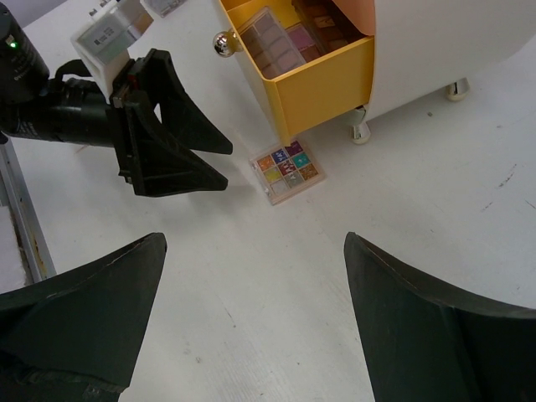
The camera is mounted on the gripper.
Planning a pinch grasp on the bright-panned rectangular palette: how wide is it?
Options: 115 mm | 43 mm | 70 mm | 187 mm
70 mm
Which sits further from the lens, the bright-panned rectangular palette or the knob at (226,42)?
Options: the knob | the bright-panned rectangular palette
the bright-panned rectangular palette
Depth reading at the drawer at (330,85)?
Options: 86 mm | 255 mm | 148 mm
255 mm
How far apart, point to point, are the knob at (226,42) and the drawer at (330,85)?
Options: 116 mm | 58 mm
116 mm
